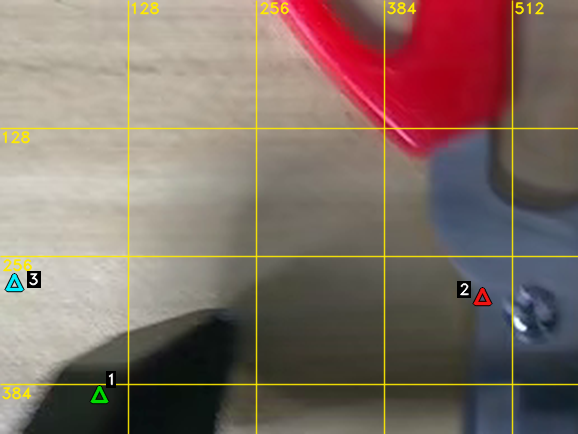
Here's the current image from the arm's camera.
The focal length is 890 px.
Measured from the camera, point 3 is 11.0 centimetres away.
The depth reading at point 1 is 7.7 centimetres.
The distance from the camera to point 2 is 10.0 centimetres.
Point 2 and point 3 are 5.5 centimetres apart.
